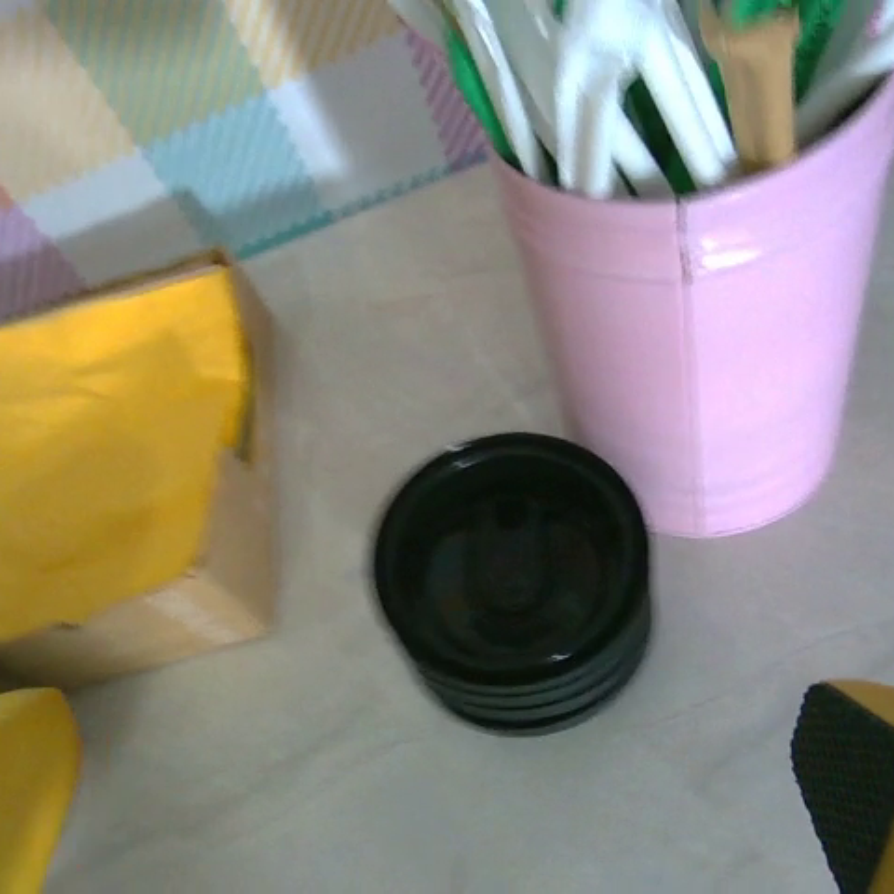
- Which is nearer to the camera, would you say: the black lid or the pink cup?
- the pink cup
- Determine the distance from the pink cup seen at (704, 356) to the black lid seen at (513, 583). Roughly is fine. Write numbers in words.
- ten centimetres
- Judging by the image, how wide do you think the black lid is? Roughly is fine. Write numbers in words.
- nine centimetres
